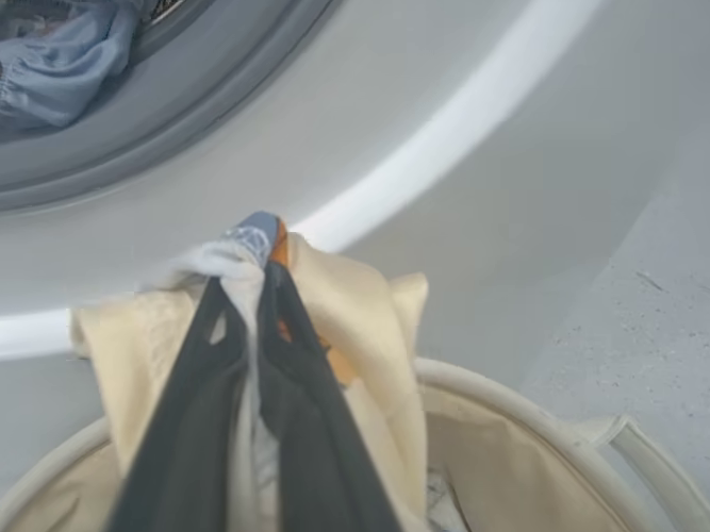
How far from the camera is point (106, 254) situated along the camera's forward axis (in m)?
0.23

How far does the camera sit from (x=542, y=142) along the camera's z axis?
21.8 centimetres

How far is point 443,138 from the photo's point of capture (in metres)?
0.22

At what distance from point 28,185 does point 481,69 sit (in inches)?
7.40

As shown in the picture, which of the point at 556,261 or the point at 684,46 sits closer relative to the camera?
the point at 684,46

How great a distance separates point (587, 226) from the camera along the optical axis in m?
0.27

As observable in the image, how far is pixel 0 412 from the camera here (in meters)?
0.28

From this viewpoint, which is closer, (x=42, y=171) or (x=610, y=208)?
(x=42, y=171)

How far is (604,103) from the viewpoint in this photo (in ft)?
0.69

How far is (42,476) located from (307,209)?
0.607ft

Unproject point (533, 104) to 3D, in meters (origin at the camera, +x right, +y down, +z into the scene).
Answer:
(0.065, -0.060, 0.201)

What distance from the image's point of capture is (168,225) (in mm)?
226

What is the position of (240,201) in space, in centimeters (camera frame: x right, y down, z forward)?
(-5.1, -2.8, 22.6)

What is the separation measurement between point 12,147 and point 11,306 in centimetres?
8.2

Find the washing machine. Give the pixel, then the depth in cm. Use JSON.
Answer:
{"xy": [505, 20], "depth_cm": 18.7}

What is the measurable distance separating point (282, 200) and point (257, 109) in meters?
0.05

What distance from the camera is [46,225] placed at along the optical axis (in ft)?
0.68
